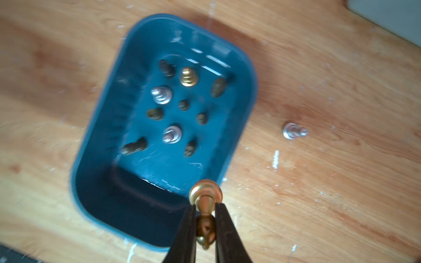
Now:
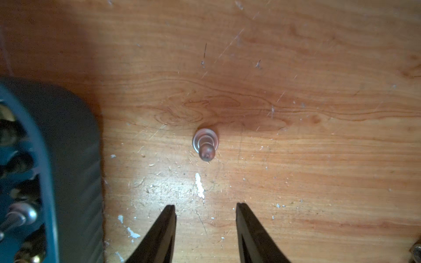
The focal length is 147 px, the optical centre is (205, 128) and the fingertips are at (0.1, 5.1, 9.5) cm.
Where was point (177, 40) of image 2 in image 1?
[291, 71]
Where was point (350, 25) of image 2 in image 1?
[386, 95]
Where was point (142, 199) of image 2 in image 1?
[237, 155]
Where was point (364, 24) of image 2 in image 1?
[394, 97]
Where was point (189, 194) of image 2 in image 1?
[267, 163]
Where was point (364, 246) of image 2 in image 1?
[375, 250]
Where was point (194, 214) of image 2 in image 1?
[266, 178]
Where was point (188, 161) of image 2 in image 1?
[274, 140]
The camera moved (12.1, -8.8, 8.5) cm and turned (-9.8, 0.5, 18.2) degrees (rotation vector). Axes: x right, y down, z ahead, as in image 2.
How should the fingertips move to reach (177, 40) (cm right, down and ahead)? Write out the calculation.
Same point in image 1: (291, 71)
Lens distortion: small
With the camera's turn undone = (291, 71) rotated by (9.8, -0.5, -18.2) degrees = (270, 13)
Parallax in x = 270 - 177 = 93 px
Pixels from centre = 270 - 205 = 65 px
Depth = (focal length * move right - pixels from centre * move ahead) / parallax = (147 * 12.1 - 65 * 8.5) / 93 = (1778.7 - 552.5) / 93 = 1226.2 / 93 = 13.2 cm
Right of the camera ~ -2.5 cm
Down from the camera ~ -7.3 cm
From the fingertips = (right, down, depth) - fingertips = (-2.5, -7.3, 13.2) - (0.1, 5.1, 9.5) = (-2.6, -12.4, 3.7) cm
Between the fingers? no
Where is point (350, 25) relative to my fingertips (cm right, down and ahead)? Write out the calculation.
Same point in image 1: (386, 95)
Lens distortion: small
With the camera's turn undone = (386, 95) rotated by (9.8, -0.5, -18.2) degrees = (374, 7)
Parallax in x = 374 - 350 = 24 px
Pixels from centre = 374 - 205 = 169 px
Depth = (focal length * move right - pixels from centre * move ahead) / parallax = (147 * 12.1 - 169 * 8.5) / 24 = (1778.7 - 1436.5) / 24 = 342.2 / 24 = 14.3 cm
Right of the camera ~ 14.1 cm
Down from the camera ~ -9.3 cm
From the fingertips = (right, down, depth) - fingertips = (14.1, -9.3, 14.3) - (0.1, 5.1, 9.5) = (14.0, -14.4, 4.8) cm
Between the fingers? no
